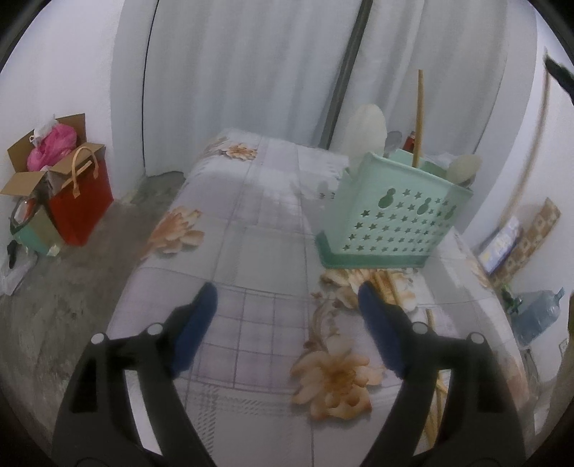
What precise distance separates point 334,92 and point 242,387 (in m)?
1.116

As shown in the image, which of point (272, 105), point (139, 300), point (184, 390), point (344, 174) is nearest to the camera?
point (184, 390)

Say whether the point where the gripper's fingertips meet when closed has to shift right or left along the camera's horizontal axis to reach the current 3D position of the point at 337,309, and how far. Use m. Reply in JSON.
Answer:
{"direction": "right", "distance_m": 0.051}

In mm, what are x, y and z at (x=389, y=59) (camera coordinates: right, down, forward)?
(481, -799, 737)

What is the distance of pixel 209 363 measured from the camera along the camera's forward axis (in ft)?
0.480

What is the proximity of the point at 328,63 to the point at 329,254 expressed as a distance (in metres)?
0.969

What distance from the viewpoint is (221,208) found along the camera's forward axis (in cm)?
29.7

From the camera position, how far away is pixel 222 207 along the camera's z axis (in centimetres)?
29.9

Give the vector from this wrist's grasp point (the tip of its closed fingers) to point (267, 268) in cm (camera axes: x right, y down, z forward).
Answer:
(-2.3, 1.0, 10.9)

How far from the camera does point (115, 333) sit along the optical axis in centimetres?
13.5

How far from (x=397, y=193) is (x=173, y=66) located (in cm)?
114.8

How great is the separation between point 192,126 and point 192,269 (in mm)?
1032

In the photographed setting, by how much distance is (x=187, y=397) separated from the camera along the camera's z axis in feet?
0.385

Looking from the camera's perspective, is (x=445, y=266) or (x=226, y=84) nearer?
(x=445, y=266)

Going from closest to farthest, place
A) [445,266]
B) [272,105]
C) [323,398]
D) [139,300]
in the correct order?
1. [323,398]
2. [139,300]
3. [445,266]
4. [272,105]

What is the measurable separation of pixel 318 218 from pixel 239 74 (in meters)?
0.894

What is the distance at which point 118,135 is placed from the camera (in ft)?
2.407

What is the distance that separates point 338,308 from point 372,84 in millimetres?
987

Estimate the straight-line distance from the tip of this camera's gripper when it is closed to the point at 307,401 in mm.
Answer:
109

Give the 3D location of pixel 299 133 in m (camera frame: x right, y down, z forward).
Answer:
(0.051, -0.468, 1.027)

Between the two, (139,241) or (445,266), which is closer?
(445,266)

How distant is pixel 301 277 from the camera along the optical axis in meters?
0.241

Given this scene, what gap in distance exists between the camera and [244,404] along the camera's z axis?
0.127m

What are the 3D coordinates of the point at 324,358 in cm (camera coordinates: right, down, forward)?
(3.2, 11.8, 17.3)

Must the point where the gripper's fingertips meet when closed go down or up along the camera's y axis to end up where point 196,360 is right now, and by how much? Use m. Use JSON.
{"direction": "down", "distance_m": 0.073}

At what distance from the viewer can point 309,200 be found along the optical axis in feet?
1.207
